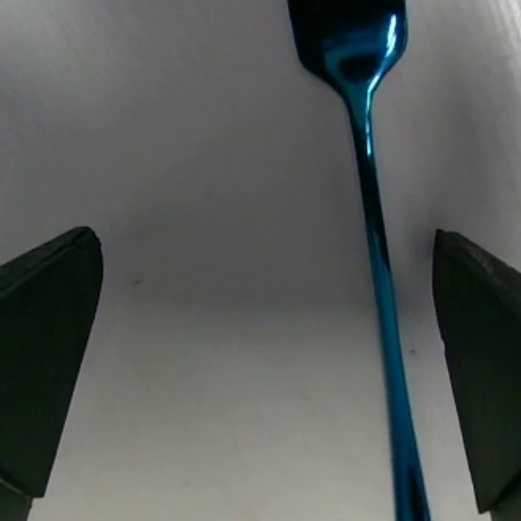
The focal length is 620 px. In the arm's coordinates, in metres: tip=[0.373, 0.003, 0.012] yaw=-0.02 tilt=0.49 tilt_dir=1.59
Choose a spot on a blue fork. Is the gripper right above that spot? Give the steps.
Blue fork: pixel (349, 24)
Going straight down, the gripper lands at: (264, 234)
Offset right in the picture ≈ 0.019 m
Offset up in the picture ≈ 0.051 m
Picture right, in the arm's axes = (cos(yaw), sin(yaw)) = (cos(-0.02), sin(-0.02)) = (1.000, -0.020)
Picture up, in the arm's axes = (-sin(yaw), cos(yaw)) = (0.020, 1.000)
Move = offset right × picture right + offset up × picture up = 0.019 × (1.000, -0.020) + 0.051 × (0.020, 1.000) = (0.020, 0.051) m
Goal = tip + move = (0.373, 0.003) + (0.020, 0.051) = (0.393, 0.054) m
Length of the move = √(0.020² + 0.051²) = 0.055 m
Lined up (within 0.02 m)? 0.055 ≥ 0.02, so no
